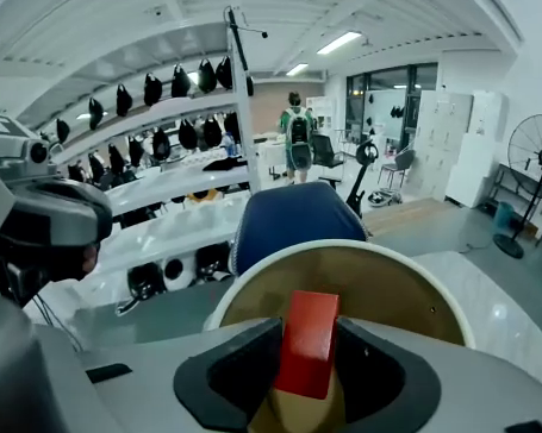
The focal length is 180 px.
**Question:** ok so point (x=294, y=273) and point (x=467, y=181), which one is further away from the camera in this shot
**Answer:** point (x=467, y=181)

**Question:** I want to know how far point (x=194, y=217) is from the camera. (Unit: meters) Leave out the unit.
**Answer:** 1.53

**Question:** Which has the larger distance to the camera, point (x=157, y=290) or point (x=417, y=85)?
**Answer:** point (x=417, y=85)

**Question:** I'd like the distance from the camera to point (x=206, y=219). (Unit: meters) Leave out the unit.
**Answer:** 1.46

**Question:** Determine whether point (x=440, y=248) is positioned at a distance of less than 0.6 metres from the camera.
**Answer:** no

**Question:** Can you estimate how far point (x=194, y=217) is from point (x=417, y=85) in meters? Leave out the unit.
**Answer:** 4.86

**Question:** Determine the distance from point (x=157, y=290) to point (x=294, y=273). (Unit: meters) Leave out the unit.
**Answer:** 1.59

